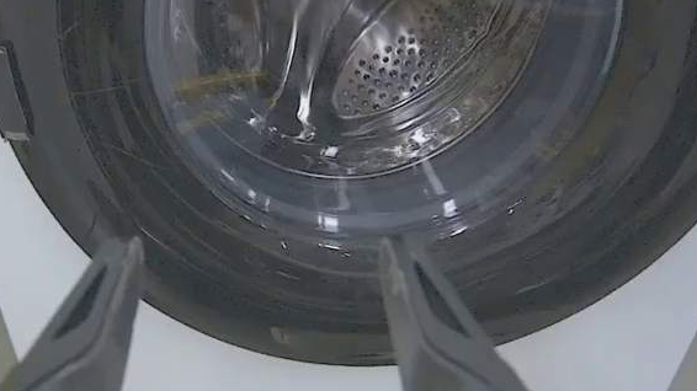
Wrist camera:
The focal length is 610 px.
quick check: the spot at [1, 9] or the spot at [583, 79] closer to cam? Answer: The spot at [1, 9]
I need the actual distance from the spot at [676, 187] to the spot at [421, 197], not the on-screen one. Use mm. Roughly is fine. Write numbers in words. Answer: One hundred seventy-two millimetres
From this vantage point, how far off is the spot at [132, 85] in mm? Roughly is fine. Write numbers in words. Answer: Three hundred ninety millimetres
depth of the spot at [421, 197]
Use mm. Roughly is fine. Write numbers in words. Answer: Four hundred eighty-eight millimetres
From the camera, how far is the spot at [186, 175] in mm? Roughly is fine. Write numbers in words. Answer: Four hundred twenty-nine millimetres
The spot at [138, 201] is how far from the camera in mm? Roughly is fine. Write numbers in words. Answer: Four hundred ten millimetres
